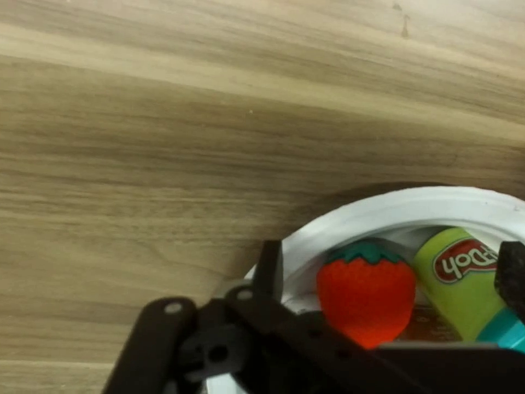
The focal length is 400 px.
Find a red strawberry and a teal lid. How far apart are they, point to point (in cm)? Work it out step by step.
Red strawberry: at (367, 293), depth ≈ 16.9 cm
Teal lid: at (508, 332), depth ≈ 14.9 cm
Difference across the image ≈ 5.1 cm
Depth difference = 16.9 - 14.9 = 2.0 cm
Straight-line distance = sqrt(difference across the image^2 + depth difference^2) = sqrt(5.1^2 + 2.0^2) = 5.5 cm
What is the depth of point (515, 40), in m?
0.177
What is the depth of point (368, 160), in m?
0.190
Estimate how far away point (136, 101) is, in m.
0.165
